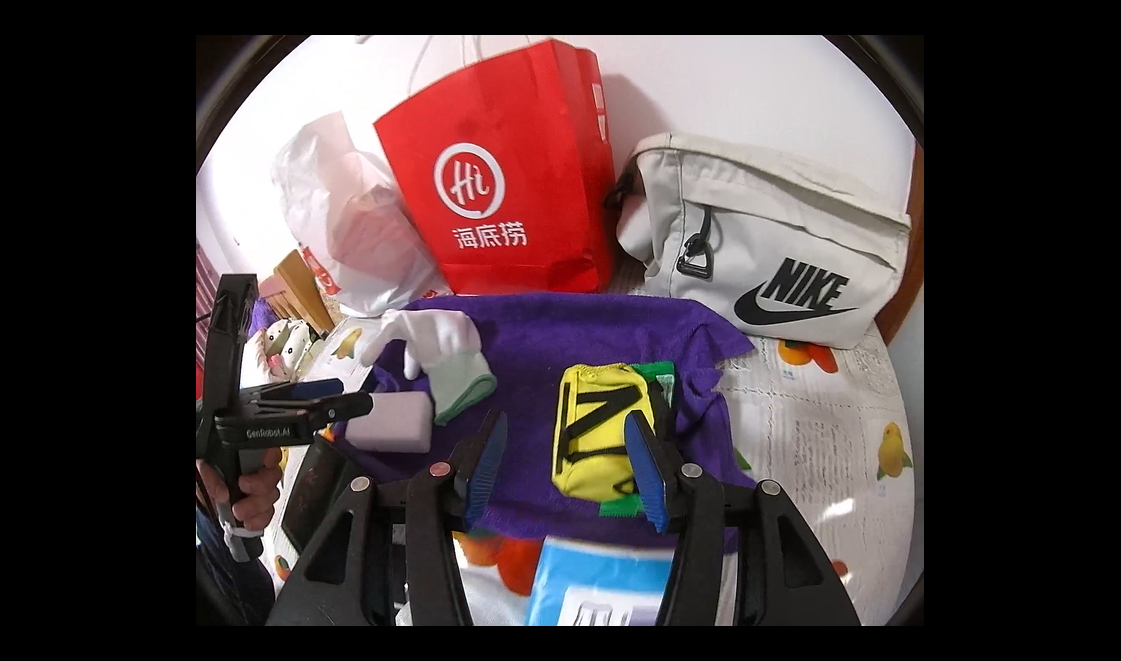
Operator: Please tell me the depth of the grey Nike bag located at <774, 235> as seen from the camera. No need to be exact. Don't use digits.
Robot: seven inches
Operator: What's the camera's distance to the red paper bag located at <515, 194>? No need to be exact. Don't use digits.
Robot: nine inches
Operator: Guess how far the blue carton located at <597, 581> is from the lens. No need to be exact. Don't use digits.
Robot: four inches
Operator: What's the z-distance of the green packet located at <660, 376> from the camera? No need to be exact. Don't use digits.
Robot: nine inches
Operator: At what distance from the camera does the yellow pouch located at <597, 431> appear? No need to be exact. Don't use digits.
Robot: eight inches
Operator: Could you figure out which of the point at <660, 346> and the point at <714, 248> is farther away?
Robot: the point at <660, 346>
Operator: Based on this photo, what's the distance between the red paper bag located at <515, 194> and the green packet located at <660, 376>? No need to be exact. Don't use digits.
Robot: eight inches
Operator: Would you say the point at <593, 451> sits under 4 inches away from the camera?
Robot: no
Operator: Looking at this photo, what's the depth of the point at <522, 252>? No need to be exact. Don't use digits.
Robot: eleven inches
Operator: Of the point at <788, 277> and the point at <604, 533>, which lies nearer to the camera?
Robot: the point at <604, 533>
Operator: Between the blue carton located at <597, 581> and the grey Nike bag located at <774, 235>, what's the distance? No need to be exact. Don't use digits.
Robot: ten inches
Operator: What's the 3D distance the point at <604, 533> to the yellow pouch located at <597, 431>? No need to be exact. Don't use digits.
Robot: three inches
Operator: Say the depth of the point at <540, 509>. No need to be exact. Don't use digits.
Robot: seven inches
